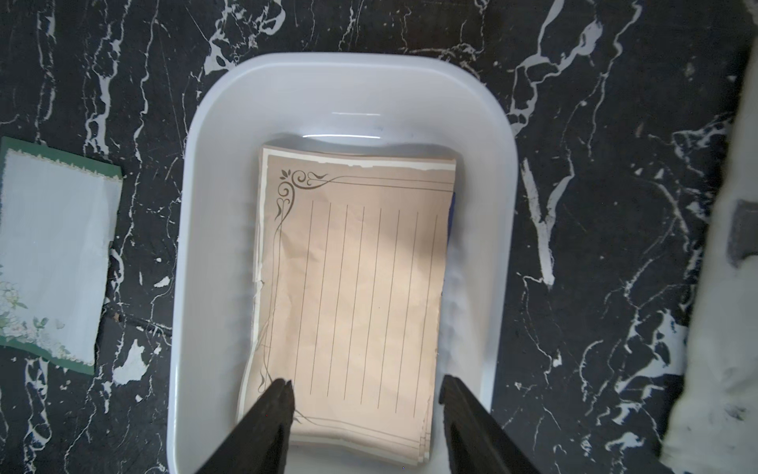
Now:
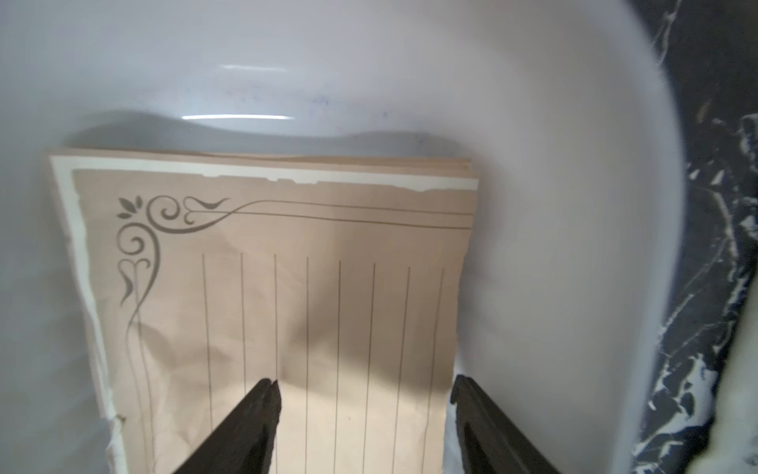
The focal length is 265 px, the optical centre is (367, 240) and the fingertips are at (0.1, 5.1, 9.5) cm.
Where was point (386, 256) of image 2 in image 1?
[406, 206]
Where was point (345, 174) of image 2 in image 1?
[386, 162]
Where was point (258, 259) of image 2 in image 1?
[338, 207]
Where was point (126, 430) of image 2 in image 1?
[263, 289]
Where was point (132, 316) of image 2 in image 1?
[278, 226]
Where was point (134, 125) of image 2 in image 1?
[291, 139]
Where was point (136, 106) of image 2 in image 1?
[293, 131]
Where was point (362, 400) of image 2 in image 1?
[388, 288]
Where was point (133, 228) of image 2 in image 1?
[285, 184]
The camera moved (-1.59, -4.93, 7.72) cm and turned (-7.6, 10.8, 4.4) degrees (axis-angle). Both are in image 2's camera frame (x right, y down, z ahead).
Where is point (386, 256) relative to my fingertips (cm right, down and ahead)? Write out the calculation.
Match in image 1: (406, 206)
Lens distortion: small
Corrected for the turn = (406, 206) rotated by (7.6, -10.8, -4.4) degrees = (352, 169)
Disparity in y = 169 - 256 = -87 px
Pixels from centre = 169 - 240 = -71 px
Depth = (focal length · move down - pixels from centre · move ahead) / disparity = (265 · (-4.93) - (-71) · 7.72) / (-87) = (-1306.45 - (-548.12)) / (-87) = -758.33 / (-87) = 8.7 cm
Right of the camera = (x - centre x) · depth / focal length = (386 - 367) · 8.7 / 265 = 0.6 cm
Down from the camera = (y - centre y) · depth / focal length = (256 - 240) · 8.7 / 265 = 0.5 cm
Offset = (right, down, depth) - fingertips = (0.6, 0.5, 8.7) - (0.1, 5.1, 9.5) = (0.5, -4.6, -0.8) cm
Between the fingers? no
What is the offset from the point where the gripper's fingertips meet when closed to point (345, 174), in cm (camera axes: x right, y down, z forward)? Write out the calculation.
Match in image 1: (386, 162)
Lens distortion: small, but non-square pixels can throw off triangulation
Depth ≈ 9.0 cm
Right of the camera ≈ -0.8 cm
Down from the camera ≈ -2.1 cm
Offset = (right, down, depth) - fingertips = (-0.8, -2.1, 9.0) - (0.1, 5.1, 9.5) = (-0.9, -7.2, -0.5) cm
Between the fingers? no
